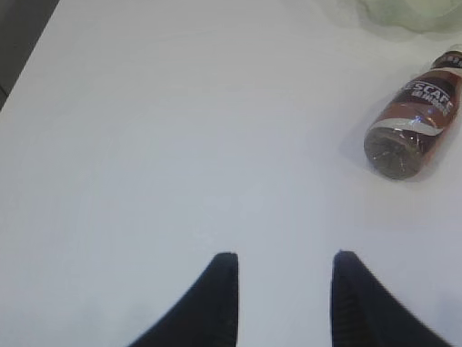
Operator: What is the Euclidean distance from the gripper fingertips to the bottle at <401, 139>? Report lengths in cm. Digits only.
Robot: 27.1
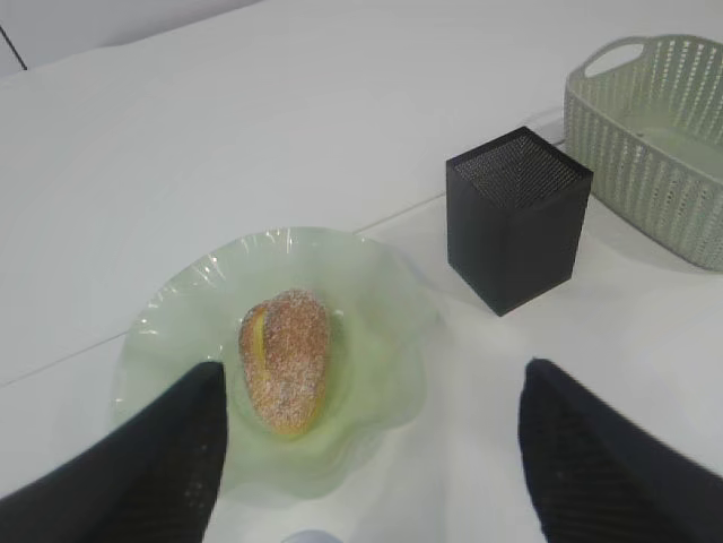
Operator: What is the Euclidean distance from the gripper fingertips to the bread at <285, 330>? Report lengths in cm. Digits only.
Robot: 25.3
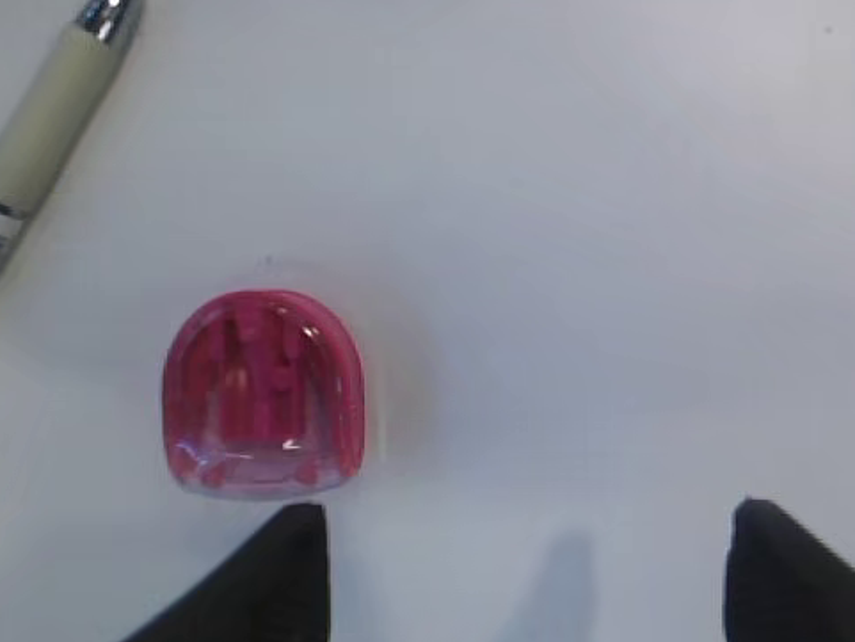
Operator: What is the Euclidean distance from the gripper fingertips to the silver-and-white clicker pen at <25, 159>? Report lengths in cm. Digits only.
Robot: 13.0
